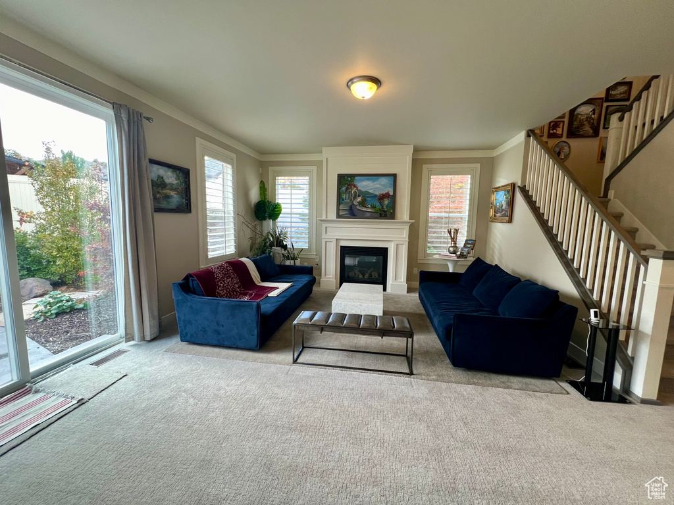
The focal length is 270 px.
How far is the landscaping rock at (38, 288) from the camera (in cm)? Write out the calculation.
Endpoints: (20, 291), (50, 282)
Real size ≈ 25.6 cm
Size in the image = √((50 − 20)² + (291 − 282)²) = 31 px
Distance from the camera = focal length × real size ÷ size in the image = 270 × 25.6 ÷ 31 = 223.0 cm
